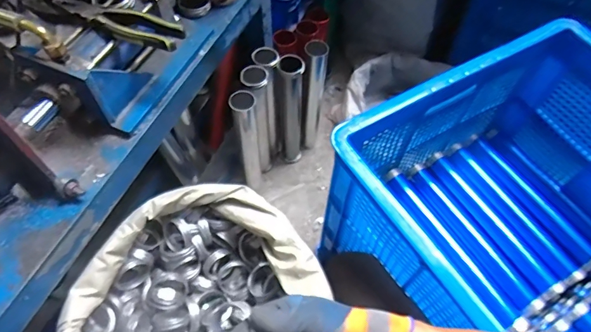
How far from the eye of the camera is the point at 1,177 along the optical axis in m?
0.493

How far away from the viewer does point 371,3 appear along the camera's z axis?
1.205 meters

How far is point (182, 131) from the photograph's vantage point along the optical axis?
3.149 ft

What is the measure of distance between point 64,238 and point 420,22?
105.4 cm

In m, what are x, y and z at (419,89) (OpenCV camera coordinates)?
(0.197, -0.122, 0.650)

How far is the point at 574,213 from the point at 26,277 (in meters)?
0.966

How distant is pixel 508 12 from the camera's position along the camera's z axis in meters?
1.018

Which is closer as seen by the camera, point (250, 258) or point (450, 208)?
point (250, 258)

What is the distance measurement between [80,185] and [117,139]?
0.085 metres

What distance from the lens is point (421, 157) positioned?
920 mm

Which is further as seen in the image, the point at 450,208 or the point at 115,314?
the point at 450,208

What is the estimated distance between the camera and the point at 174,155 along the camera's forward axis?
968 millimetres

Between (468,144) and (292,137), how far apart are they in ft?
1.469

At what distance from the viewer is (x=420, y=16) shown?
3.816 ft

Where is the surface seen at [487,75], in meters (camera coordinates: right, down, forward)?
(0.405, -0.192, 0.862)

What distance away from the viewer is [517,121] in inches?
35.43

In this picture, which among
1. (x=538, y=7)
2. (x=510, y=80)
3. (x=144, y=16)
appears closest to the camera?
(x=144, y=16)

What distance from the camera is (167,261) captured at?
2.146 ft

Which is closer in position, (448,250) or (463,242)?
(448,250)

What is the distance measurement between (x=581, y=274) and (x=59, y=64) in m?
0.963

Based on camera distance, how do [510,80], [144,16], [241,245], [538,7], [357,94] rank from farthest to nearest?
[357,94], [538,7], [510,80], [241,245], [144,16]

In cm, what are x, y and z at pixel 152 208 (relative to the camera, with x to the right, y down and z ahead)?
(-21.9, 6.5, 62.6)

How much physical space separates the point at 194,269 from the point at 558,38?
76.5 cm
